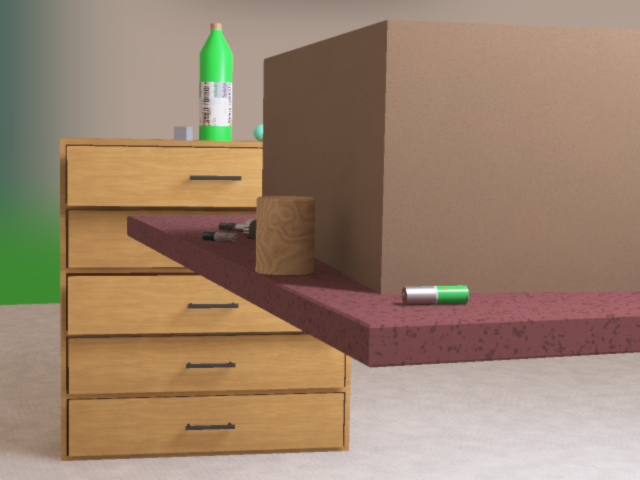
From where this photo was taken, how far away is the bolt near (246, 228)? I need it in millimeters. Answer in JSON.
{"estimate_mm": 1350}
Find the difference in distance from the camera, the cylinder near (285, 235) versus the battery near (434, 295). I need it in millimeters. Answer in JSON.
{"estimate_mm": 150}
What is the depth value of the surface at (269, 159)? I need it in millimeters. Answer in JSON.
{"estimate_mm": 1454}
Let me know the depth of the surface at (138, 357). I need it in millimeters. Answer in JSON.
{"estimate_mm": 2974}
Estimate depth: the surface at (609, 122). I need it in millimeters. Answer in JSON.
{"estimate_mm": 960}
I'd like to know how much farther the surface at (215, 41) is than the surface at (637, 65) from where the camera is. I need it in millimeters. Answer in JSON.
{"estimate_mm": 2091}
